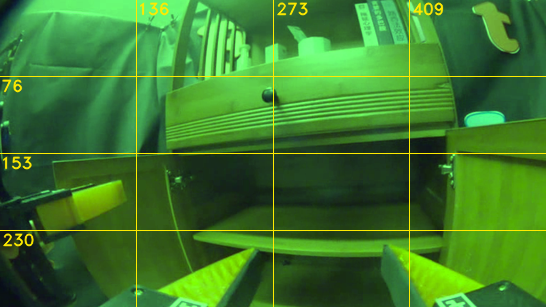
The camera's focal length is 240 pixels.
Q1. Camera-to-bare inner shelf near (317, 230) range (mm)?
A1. The depth of the bare inner shelf near (317, 230) is 447 mm.

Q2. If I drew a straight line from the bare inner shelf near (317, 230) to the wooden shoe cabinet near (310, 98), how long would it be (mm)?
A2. Between the bare inner shelf near (317, 230) and the wooden shoe cabinet near (310, 98), the distance is 304 mm.

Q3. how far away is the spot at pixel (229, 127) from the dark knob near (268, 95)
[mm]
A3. From the dark knob near (268, 95) to the spot at pixel (229, 127) it is 98 mm.

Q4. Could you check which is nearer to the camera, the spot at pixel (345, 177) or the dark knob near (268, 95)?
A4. Comparing how far the spot at pixel (345, 177) and the dark knob near (268, 95) are from the camera, the nearer is the dark knob near (268, 95).

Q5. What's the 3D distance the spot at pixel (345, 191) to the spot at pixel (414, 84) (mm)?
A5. Between the spot at pixel (345, 191) and the spot at pixel (414, 84), the distance is 419 mm.

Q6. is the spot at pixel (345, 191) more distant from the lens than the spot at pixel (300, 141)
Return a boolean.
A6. True

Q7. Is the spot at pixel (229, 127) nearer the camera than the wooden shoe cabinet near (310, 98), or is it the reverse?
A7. Of the spot at pixel (229, 127) and the wooden shoe cabinet near (310, 98), the lower depth value goes to the wooden shoe cabinet near (310, 98).

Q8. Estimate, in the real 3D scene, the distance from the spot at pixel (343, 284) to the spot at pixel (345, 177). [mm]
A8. The spot at pixel (345, 177) lies at a distance from the spot at pixel (343, 284) of about 378 mm.

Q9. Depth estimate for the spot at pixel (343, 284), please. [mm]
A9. Looking through the camera, the spot at pixel (343, 284) is about 559 mm away.

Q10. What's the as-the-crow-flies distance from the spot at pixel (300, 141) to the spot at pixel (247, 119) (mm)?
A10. The spot at pixel (300, 141) and the spot at pixel (247, 119) are 97 mm apart.

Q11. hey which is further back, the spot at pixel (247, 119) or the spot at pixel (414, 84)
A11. Of the two, the spot at pixel (247, 119) and the spot at pixel (414, 84), the farther is the spot at pixel (247, 119).

